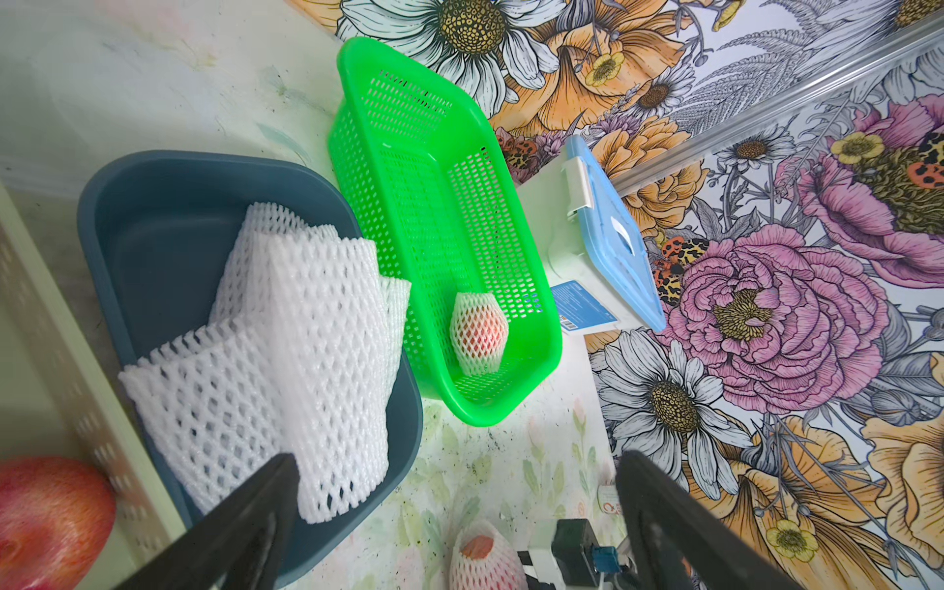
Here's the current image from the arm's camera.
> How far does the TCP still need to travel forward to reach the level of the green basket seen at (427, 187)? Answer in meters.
0.438 m
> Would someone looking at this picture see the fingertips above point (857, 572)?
yes
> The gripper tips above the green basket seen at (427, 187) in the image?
no
